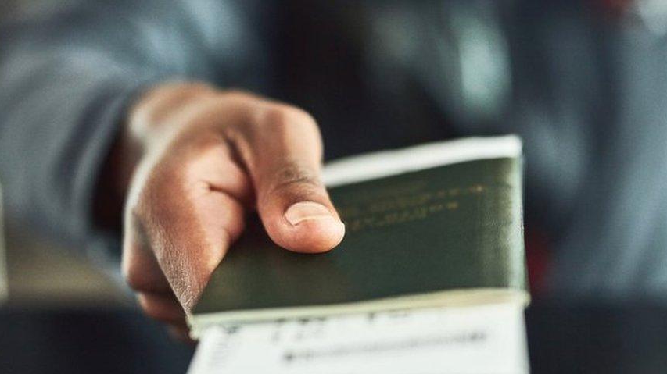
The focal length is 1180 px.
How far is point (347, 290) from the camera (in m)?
0.309
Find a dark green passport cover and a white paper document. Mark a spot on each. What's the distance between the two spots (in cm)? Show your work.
Dark green passport cover: at (391, 246), depth: about 32.9 cm
White paper document: at (354, 359), depth: about 29.6 cm
Difference across the image: about 3.0 cm
Depth difference = 32.9 - 29.6 = 3.3 cm
Straight-line distance = sqrt(difference across the image^2 + depth difference^2) = sqrt(3.0^2 + 3.3^2) = 4.5 cm
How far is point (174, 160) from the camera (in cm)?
38.5
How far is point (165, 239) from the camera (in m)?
0.361
